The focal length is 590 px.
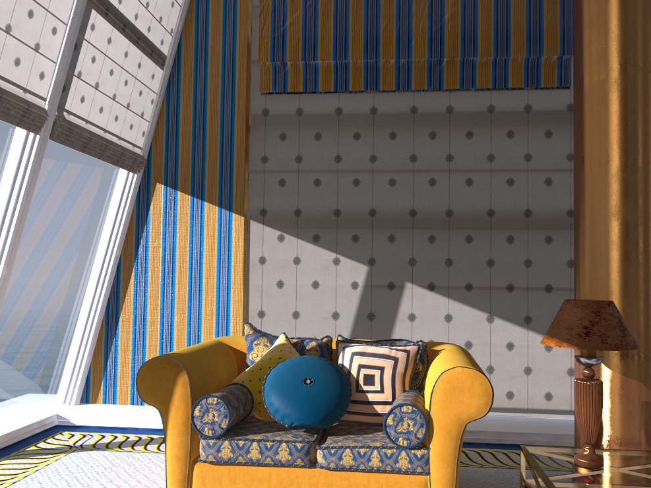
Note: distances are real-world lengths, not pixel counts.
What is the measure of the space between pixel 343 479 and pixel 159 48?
394 cm

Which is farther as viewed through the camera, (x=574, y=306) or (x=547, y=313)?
(x=547, y=313)

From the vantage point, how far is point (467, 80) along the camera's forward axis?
500 centimetres

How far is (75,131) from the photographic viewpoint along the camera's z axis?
417cm

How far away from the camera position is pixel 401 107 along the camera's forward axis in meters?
5.13

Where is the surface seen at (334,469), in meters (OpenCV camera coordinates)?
(0.04, 1.14, 2.93)

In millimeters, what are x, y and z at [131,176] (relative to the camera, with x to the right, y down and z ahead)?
(-1723, -600, 5251)

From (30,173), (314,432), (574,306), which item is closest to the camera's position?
(574,306)

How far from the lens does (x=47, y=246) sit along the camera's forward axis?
27.0 metres

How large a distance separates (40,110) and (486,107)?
3452 mm

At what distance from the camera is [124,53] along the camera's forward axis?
460cm

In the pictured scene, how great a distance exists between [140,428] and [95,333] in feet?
3.26

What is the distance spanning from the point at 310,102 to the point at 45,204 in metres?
25.1

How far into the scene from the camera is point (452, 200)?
16.5ft

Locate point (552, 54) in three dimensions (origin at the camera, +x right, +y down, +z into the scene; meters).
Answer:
(1.88, -1.57, 4.84)

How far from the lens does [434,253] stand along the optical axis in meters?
5.01

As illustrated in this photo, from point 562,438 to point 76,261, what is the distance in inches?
1077

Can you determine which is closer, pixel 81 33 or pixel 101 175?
pixel 81 33

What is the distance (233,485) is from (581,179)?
99.8 inches

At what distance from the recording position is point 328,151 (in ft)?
17.0

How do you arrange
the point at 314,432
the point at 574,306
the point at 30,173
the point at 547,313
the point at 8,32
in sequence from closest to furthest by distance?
the point at 574,306 → the point at 314,432 → the point at 8,32 → the point at 30,173 → the point at 547,313

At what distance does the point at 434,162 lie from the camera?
5.06 metres

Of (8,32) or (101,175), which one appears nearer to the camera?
(8,32)
